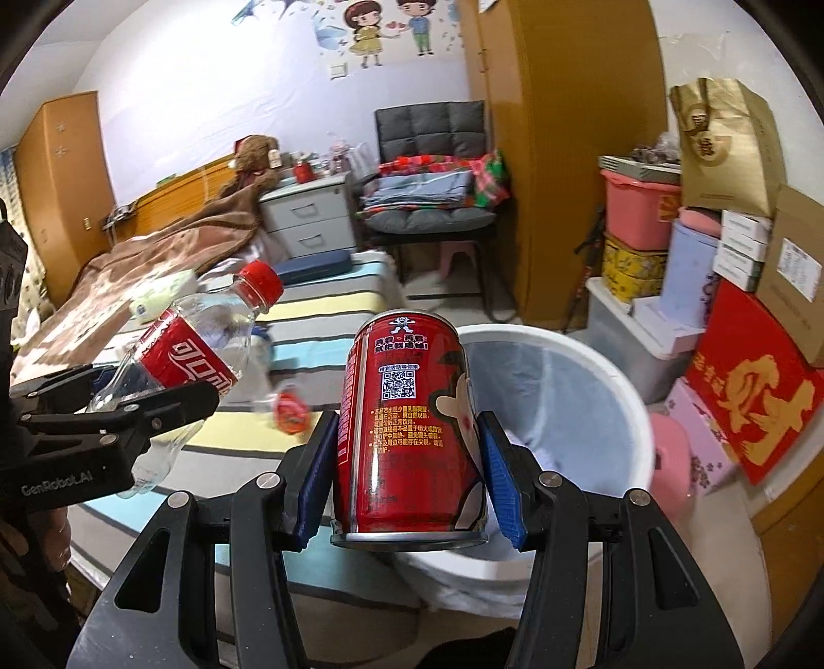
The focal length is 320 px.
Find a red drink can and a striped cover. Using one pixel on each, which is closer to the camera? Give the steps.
Red drink can: at (410, 427), depth ≈ 8.6 cm
Striped cover: at (320, 319), depth ≈ 37.8 cm
Depths: 8.6 < 37.8
Closer to the camera: red drink can
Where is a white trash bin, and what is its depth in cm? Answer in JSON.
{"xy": [613, 391], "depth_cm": 22.7}
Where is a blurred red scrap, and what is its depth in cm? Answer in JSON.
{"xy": [291, 412], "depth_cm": 23.3}
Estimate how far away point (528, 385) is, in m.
0.321
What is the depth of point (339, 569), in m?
0.151
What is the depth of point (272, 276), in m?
0.164
